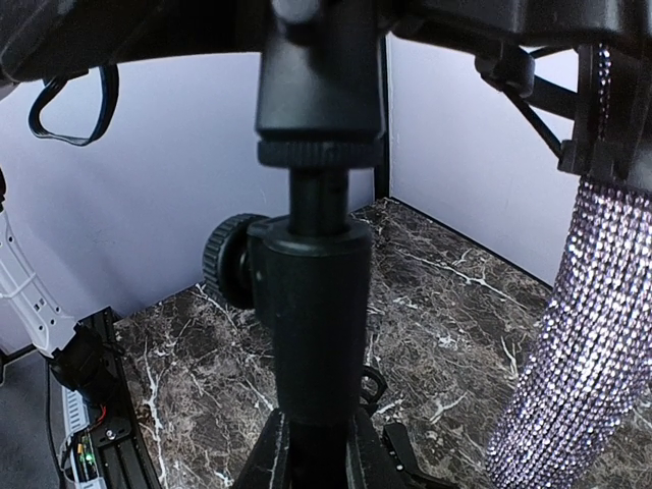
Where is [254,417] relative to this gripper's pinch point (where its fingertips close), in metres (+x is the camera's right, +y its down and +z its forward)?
(-0.085, 0.182, 0.338)

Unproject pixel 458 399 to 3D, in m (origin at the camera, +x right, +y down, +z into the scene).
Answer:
(0.195, 0.211, 0.419)

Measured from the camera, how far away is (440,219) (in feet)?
2.565

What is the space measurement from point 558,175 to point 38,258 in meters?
0.942

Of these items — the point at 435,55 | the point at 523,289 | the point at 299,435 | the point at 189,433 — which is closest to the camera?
the point at 299,435

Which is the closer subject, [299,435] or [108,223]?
[299,435]

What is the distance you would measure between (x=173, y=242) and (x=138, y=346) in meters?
0.221

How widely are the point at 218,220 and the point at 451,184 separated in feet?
1.649

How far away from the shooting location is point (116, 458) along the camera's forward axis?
0.369 meters

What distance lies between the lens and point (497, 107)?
0.541 metres

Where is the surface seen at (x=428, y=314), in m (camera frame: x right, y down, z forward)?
(0.186, 0.115, 0.553)

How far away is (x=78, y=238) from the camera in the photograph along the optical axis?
0.543 meters

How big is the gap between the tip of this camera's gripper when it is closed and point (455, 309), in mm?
521

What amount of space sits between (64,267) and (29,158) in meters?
0.219

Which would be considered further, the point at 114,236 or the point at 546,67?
the point at 114,236

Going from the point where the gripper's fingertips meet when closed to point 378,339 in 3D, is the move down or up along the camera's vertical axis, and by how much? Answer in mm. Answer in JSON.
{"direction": "down", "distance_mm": 95}

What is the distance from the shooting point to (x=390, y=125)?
0.805 m

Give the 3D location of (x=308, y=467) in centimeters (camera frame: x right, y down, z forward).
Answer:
(-0.2, 4.7, 6.5)

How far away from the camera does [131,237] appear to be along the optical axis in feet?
1.984

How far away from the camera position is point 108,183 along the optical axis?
21.10 inches

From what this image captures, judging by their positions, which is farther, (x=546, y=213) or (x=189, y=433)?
(x=546, y=213)

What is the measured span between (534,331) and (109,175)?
0.771 meters

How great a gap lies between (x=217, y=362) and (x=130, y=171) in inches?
14.22

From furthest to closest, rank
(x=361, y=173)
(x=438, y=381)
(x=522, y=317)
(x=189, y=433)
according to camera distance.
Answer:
(x=361, y=173)
(x=522, y=317)
(x=438, y=381)
(x=189, y=433)

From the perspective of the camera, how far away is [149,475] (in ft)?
1.163

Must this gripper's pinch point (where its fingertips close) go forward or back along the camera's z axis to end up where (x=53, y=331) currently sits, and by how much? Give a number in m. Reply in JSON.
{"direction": "forward", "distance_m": 0.250}

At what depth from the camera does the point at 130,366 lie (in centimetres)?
50.8
